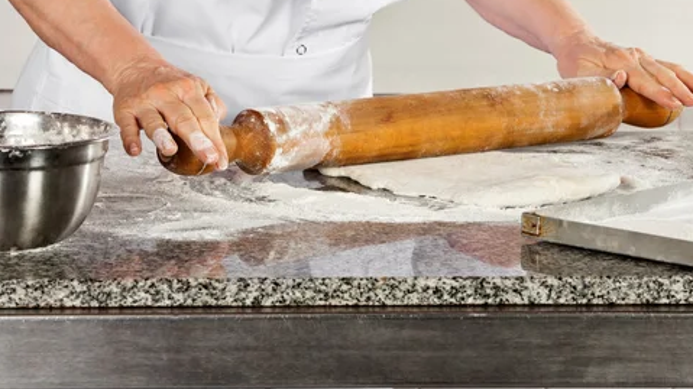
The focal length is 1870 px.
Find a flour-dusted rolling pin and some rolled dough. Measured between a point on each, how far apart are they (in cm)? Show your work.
Flour-dusted rolling pin: pixel (424, 126), depth ~ 199.8 cm
Rolled dough: pixel (489, 178), depth ~ 193.0 cm
Difference in the image plane ~ 8.5 cm
Depth difference = 199.8 - 193.0 = 6.8 cm
Total distance = sqrt(difference in the image plane**2 + depth difference**2) = sqrt(8.5**2 + 6.8**2) = 10.9 cm
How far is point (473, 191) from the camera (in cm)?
186.8
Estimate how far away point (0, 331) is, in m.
1.546
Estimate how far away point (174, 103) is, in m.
1.795
